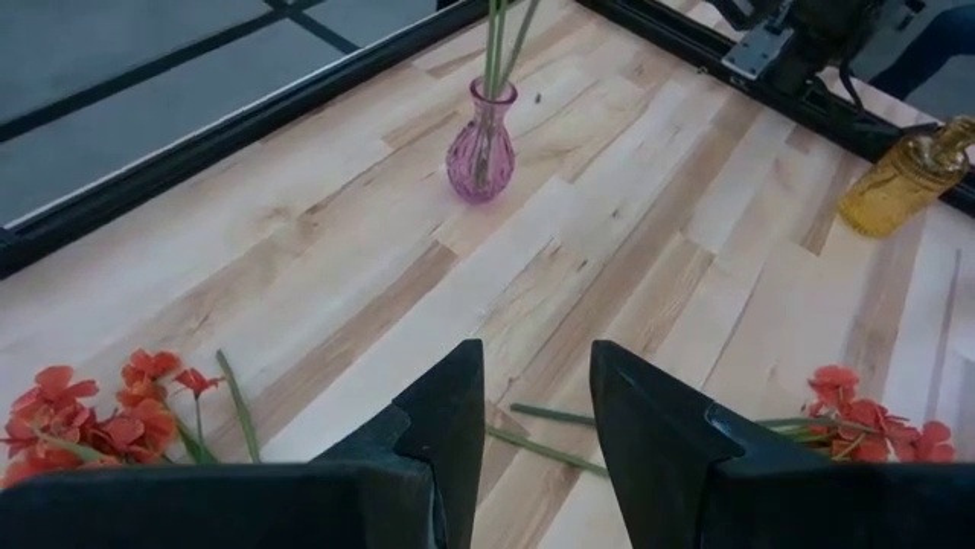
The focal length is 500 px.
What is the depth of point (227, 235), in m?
0.400
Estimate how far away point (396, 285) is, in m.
0.401
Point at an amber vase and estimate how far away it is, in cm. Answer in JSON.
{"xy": [913, 180], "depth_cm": 47.9}
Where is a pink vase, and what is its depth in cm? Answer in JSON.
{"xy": [480, 145], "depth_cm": 41.3}
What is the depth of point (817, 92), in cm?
63.6
